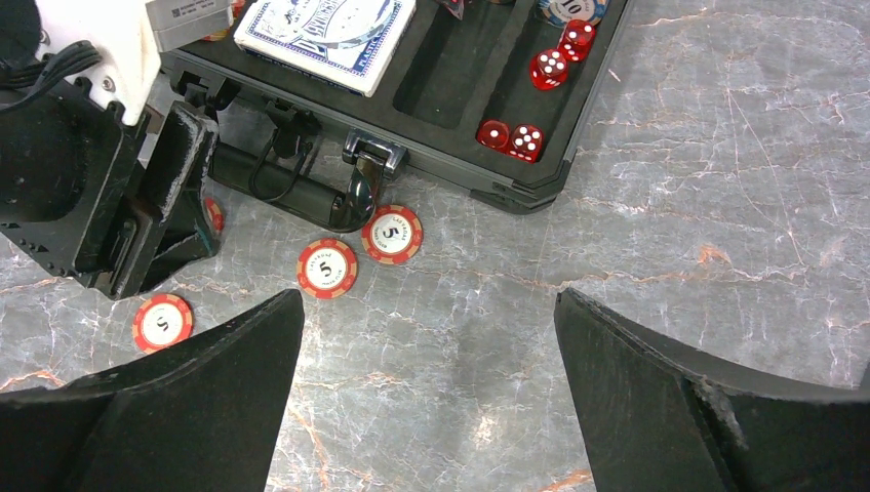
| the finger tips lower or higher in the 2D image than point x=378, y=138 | Lower |
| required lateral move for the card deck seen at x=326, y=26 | Left |
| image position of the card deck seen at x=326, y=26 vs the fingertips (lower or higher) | Higher |
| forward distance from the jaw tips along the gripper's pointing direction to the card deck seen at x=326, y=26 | 7.1 in |
